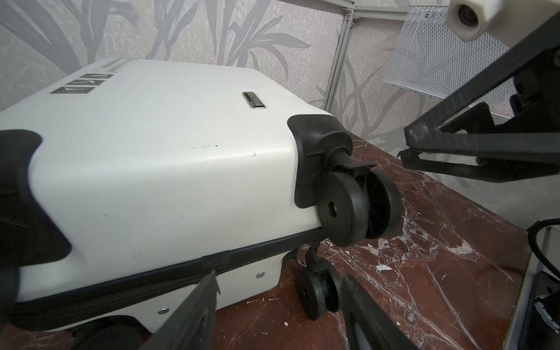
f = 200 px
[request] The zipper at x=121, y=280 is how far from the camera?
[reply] about 5.7 in
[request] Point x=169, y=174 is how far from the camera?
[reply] about 4.7 in
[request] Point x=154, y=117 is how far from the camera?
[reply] about 6.2 in
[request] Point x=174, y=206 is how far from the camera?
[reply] about 5.2 in
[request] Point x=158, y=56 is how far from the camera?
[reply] about 19.5 in
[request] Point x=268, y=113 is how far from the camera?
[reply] about 7.4 in
